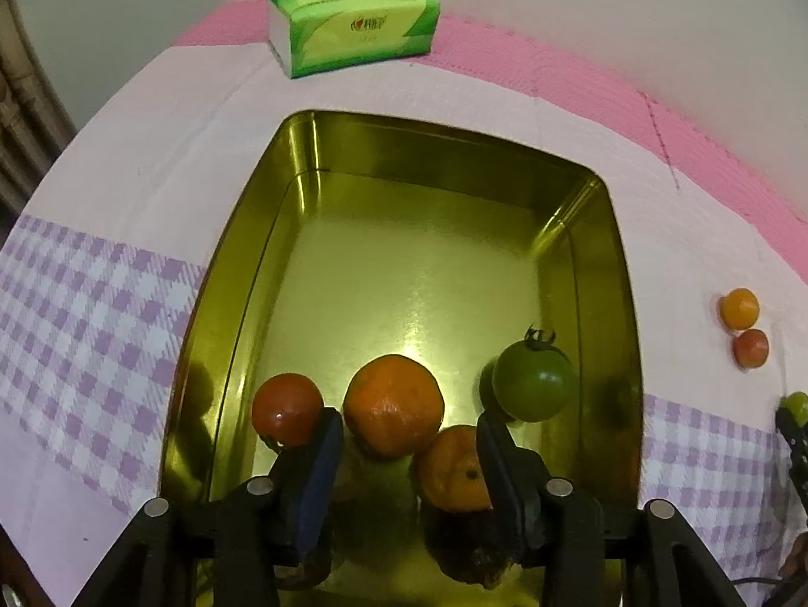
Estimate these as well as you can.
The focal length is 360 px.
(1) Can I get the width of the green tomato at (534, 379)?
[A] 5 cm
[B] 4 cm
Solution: [B] 4 cm
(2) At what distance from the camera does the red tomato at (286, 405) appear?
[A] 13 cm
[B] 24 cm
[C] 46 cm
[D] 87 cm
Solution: [A] 13 cm
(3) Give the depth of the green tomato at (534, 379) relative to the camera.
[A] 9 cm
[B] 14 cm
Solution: [B] 14 cm
